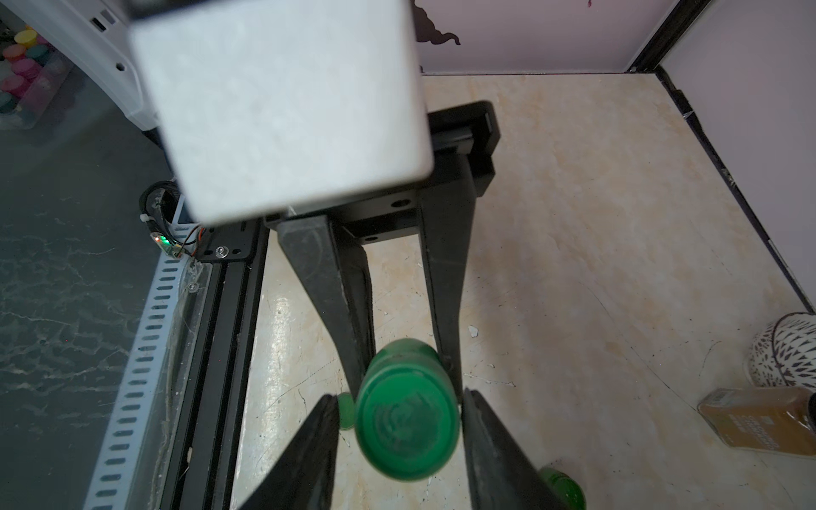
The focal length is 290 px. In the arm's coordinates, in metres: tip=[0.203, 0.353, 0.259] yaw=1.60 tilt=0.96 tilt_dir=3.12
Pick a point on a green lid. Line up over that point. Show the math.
Green lid: pixel (406, 423)
Where the gripper would land: (399, 408)
Offset right in the image ≈ 0.002 m
Offset up in the image ≈ -0.004 m
Image right, in the arm's axes = (cos(yaw), sin(yaw)) = (cos(1.60), sin(1.60)) = (-0.029, 1.000)
Image up, in the arm's axes = (-sin(yaw), cos(yaw)) = (-1.000, -0.029)
Move = offset right × image right + offset up × image up = 0.002 × (-0.029, 1.000) + (-0.004) × (-1.000, -0.029) = (0.004, 0.002) m
New position = tip + move = (0.203, 0.353) + (0.004, 0.002) = (0.207, 0.355) m
Length of the move = √(0.004² + 0.002²) = 0.004 m
Lined up already (within 0.02 m)? 0.004 < 0.02, so yes
